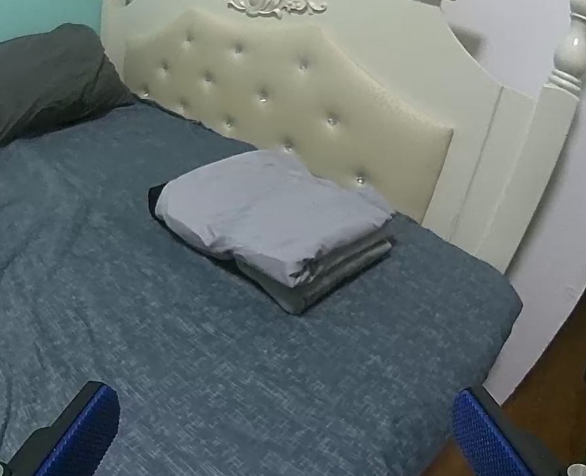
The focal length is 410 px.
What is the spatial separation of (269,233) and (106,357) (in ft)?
0.865

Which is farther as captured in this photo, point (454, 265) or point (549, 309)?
point (549, 309)

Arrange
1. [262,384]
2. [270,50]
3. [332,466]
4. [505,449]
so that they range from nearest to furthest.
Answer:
[505,449], [332,466], [262,384], [270,50]

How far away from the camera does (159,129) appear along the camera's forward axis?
1057 mm

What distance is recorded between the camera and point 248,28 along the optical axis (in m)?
0.902

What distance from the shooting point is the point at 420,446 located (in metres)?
0.399

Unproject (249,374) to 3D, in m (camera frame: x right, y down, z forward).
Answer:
(-0.050, 0.155, 0.447)

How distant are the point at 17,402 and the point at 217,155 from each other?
0.725 metres

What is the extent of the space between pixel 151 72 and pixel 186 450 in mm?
1149

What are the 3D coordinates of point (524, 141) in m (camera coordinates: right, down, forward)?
(0.413, -0.179, 0.635)

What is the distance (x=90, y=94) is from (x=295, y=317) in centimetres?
91.7

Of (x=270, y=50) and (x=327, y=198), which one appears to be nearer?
(x=327, y=198)

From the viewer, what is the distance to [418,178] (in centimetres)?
78.1

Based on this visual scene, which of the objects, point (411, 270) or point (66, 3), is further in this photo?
point (66, 3)

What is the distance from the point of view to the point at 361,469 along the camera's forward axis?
0.353 m

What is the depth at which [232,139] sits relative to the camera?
104.4 cm

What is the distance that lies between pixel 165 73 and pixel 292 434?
1090mm

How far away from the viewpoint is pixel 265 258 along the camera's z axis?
1.656ft

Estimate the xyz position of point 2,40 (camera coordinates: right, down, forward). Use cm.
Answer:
(-94.6, -67.3, 97.8)

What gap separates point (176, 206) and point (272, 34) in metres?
0.496

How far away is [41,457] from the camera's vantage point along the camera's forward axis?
68mm

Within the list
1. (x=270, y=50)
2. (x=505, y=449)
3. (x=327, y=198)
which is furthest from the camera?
(x=270, y=50)

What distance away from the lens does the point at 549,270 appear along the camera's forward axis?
769 millimetres
